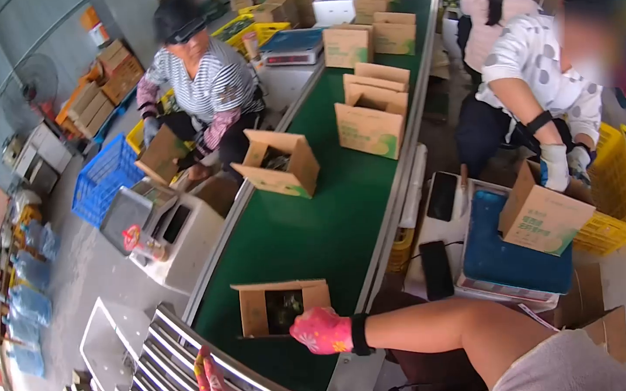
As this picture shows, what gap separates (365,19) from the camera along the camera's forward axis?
1.331 meters

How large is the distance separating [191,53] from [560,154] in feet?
3.549

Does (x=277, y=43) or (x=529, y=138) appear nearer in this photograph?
(x=529, y=138)

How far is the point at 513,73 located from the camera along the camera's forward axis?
1.424 feet

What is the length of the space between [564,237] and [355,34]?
3.347 ft

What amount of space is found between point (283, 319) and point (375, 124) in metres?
0.540

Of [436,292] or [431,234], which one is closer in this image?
[436,292]

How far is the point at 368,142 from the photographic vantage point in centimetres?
76.9

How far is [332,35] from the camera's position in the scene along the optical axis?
0.990m

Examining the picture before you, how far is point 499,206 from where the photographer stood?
59.6 centimetres

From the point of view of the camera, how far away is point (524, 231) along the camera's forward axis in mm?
468

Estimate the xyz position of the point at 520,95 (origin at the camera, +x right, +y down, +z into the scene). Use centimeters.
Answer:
(44.5, -21.7, 42.0)

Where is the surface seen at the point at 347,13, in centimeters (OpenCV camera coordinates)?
(28.1, -171.7, 208.8)

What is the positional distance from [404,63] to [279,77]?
0.735 metres

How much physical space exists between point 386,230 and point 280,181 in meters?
0.313

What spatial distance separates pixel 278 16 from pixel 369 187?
74.61 inches

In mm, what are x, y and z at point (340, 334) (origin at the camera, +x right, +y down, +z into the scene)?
(37, 211, 366)

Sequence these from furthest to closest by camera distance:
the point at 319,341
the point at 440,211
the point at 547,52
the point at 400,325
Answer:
the point at 440,211 → the point at 547,52 → the point at 319,341 → the point at 400,325

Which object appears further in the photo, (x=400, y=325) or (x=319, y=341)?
(x=319, y=341)

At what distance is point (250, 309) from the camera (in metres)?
0.511

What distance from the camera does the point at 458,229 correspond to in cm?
70.7

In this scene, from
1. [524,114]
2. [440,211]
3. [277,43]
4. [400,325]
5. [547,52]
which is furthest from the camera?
[277,43]

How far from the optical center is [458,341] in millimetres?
264
